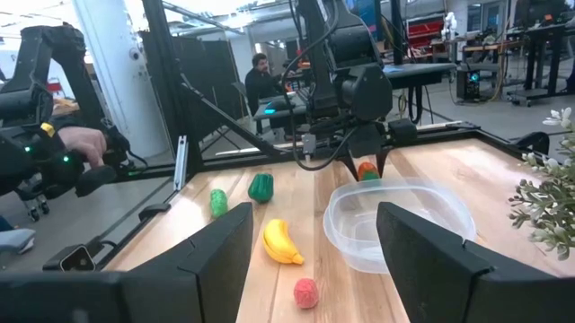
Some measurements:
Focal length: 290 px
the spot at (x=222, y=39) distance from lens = 4.349 metres
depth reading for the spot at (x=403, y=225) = 0.086 metres
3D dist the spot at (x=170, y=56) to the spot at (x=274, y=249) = 0.555 metres
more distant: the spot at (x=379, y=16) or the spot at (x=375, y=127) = The spot at (x=379, y=16)
